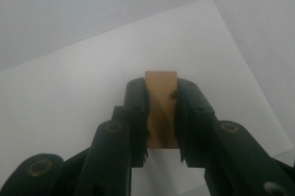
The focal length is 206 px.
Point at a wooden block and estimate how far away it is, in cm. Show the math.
Position in the image: (161, 105)
Opposite edges: (161, 71), (161, 148)
Apparent size = 148 - 71 = 77 px
Physical size ≈ 3.6 cm
Depth = focal length × physical size / apparent size = 206 × 3.6 / 77 = 9.6 cm
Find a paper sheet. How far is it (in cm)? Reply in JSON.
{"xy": [85, 100], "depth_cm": 11.6}
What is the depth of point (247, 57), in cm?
12.1
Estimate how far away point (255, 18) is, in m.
0.126
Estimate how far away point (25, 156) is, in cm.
11.0
